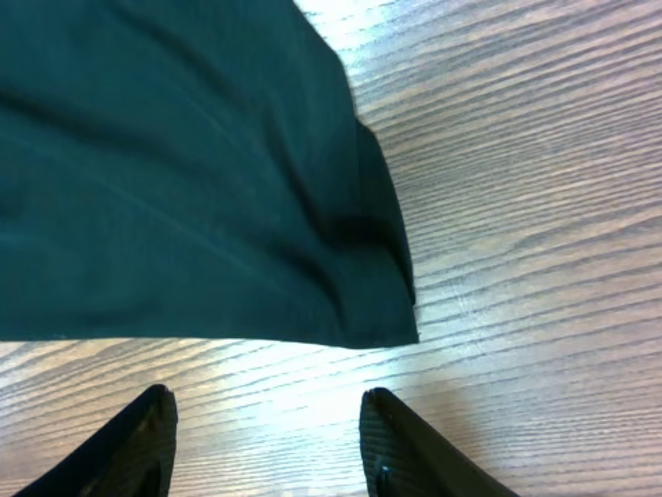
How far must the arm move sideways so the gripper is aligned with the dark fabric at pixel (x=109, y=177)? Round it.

Roughly 3 inches left for the dark fabric at pixel (x=109, y=177).

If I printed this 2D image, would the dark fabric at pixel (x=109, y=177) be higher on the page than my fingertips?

Yes.

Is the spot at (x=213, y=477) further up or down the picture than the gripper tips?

In the picture, the spot at (x=213, y=477) appears further down.

